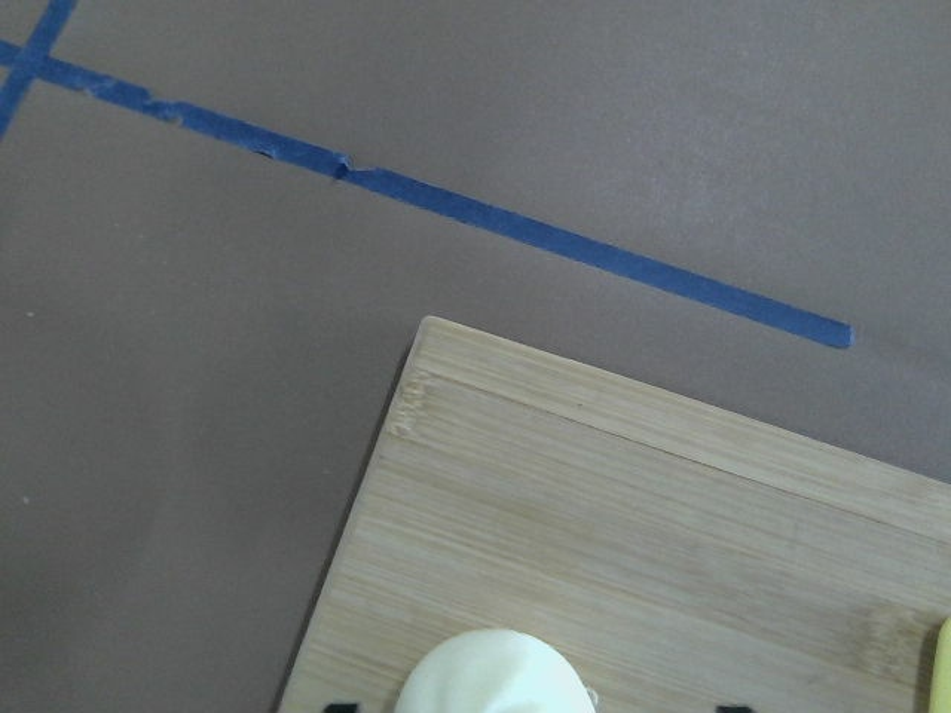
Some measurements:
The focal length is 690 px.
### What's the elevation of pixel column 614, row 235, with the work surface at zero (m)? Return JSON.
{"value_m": 0.000}

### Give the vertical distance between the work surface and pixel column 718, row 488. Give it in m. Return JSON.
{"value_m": 0.015}

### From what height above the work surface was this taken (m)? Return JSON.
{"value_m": 0.237}

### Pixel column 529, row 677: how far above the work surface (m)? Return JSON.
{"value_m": 0.031}

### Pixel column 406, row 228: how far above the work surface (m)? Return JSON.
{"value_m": 0.000}

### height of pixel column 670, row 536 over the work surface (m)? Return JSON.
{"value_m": 0.015}

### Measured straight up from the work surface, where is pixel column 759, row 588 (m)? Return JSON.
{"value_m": 0.016}

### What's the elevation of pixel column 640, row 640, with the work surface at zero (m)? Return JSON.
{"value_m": 0.015}

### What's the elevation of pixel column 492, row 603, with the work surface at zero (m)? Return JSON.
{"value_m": 0.015}

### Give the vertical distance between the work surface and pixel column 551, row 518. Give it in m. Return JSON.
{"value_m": 0.015}

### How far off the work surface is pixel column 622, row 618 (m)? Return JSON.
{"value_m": 0.015}

